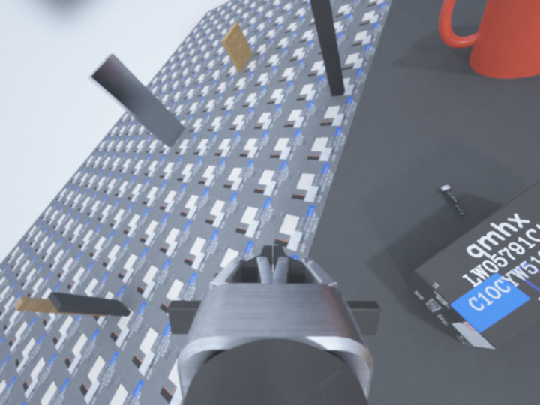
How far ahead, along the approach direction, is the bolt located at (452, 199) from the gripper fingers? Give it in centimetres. 4.2
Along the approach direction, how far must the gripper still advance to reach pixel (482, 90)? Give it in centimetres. 11.6
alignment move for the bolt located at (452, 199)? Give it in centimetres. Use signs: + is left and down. (-15.5, -3.2)
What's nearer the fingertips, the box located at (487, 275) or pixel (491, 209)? box located at (487, 275)
